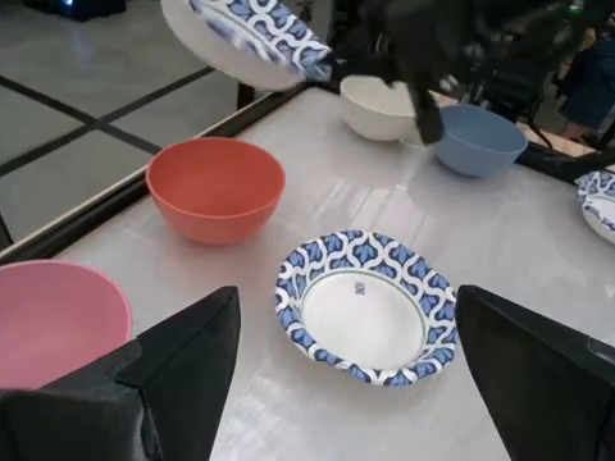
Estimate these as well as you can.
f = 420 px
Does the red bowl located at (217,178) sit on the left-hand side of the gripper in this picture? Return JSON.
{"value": true}
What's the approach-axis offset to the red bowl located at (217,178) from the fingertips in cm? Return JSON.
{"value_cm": 41.8}
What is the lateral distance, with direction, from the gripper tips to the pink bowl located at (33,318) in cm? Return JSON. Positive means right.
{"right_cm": -23.8}
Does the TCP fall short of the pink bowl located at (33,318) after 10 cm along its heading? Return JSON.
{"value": true}
